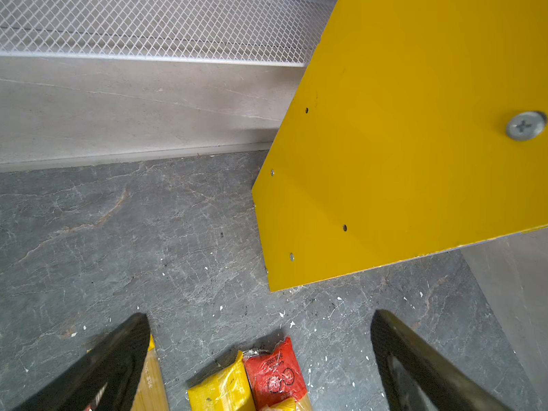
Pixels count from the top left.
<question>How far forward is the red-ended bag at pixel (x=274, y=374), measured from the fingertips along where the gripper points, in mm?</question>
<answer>140</answer>
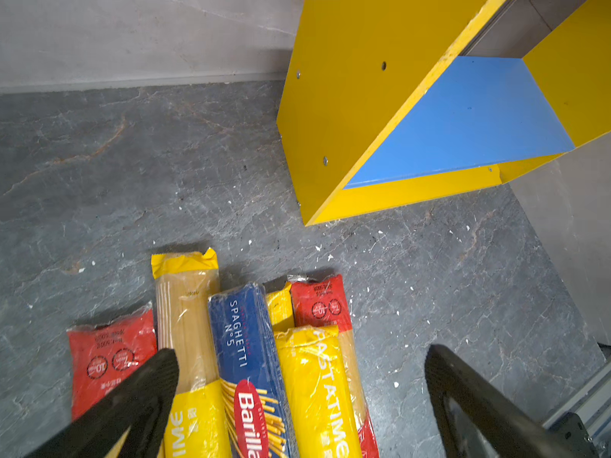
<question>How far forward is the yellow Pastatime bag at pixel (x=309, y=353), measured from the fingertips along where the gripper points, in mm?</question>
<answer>153</answer>
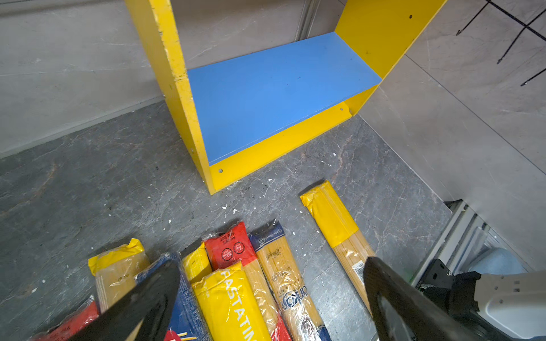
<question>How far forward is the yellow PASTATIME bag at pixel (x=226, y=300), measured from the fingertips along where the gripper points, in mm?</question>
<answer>125</answer>
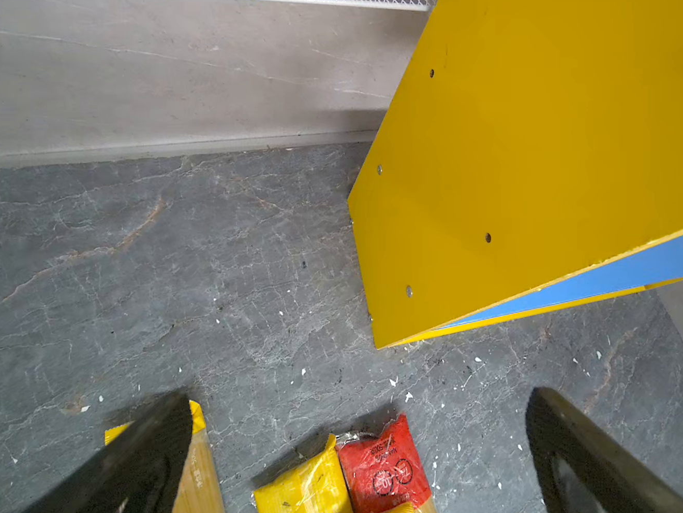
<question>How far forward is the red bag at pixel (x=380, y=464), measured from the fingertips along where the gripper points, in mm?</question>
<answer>154</answer>
